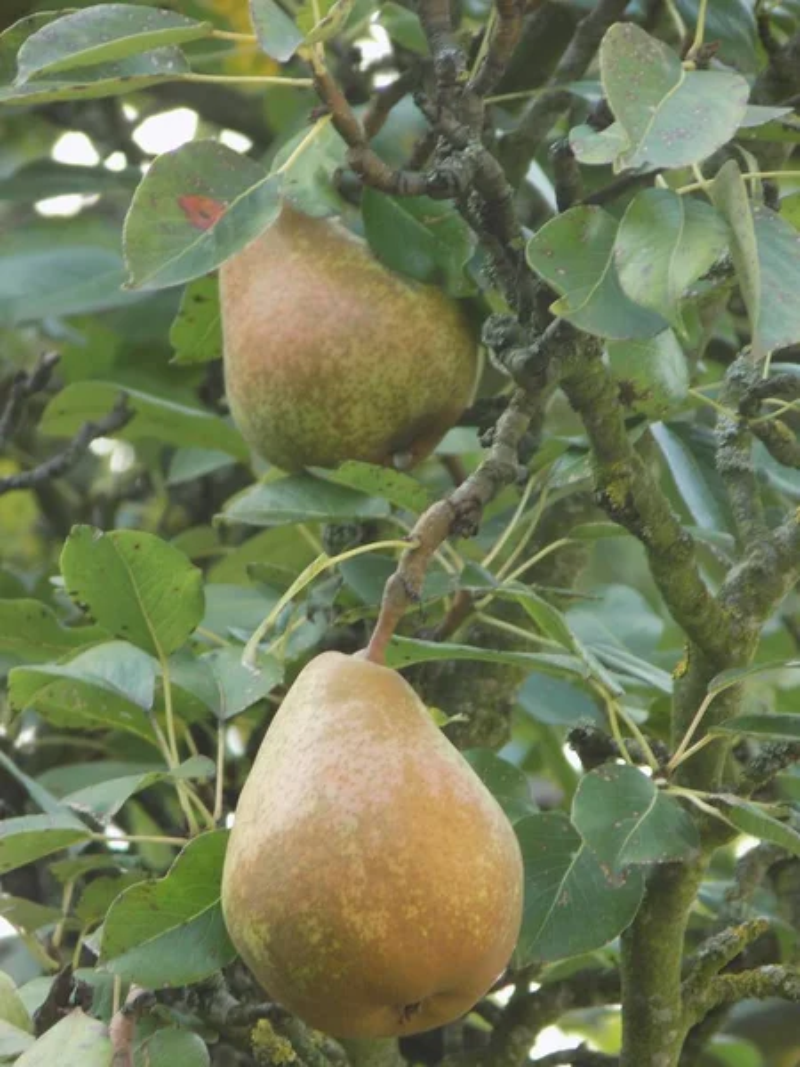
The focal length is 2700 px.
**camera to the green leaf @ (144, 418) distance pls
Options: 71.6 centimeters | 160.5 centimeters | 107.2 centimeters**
107.2 centimeters

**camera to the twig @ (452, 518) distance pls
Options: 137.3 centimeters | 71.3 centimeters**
71.3 centimeters

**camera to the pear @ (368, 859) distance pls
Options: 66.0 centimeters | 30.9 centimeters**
66.0 centimeters

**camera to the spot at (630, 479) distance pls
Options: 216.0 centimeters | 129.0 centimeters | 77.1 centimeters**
77.1 centimeters

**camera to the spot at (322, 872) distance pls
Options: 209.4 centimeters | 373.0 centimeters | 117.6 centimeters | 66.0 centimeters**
66.0 centimeters

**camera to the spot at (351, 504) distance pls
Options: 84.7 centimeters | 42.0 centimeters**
84.7 centimeters

